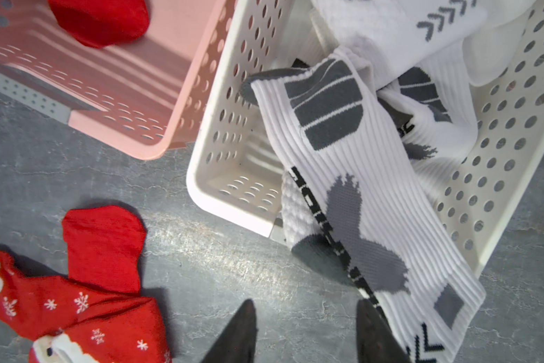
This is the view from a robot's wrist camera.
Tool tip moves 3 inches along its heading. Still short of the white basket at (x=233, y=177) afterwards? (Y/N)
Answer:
Y
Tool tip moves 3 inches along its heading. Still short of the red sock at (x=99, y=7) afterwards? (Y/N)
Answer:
Y
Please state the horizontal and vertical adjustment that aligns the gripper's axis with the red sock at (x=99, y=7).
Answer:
You'd move 7.3 inches left and 4.9 inches up.
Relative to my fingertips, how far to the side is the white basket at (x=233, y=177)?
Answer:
Roughly 2.5 inches left.
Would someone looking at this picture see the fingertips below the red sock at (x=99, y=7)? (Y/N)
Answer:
Y.
